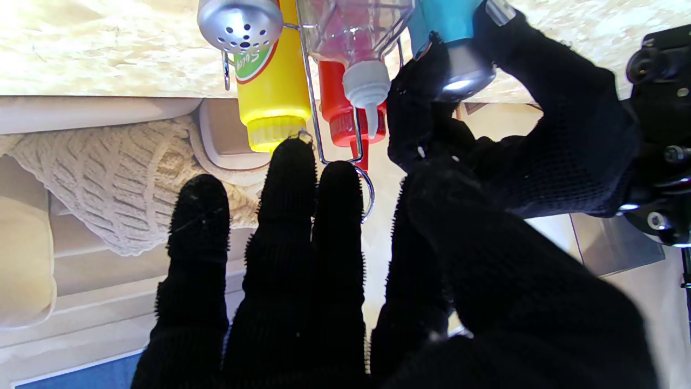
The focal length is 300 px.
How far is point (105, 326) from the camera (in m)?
0.317
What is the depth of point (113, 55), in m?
0.297
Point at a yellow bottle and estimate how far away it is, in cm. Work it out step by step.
Pixel: (270, 69)
Opposite edges: (238, 96), (307, 86)
Apparent span = sqrt((307 - 238)^2 + (96 - 86)^2) = 70 px
True span: about 4.2 cm
Distance from the camera = focal length * true span / apparent span = 300 * 4.2 / 70 = 18.0 cm
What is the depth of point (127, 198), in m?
0.352
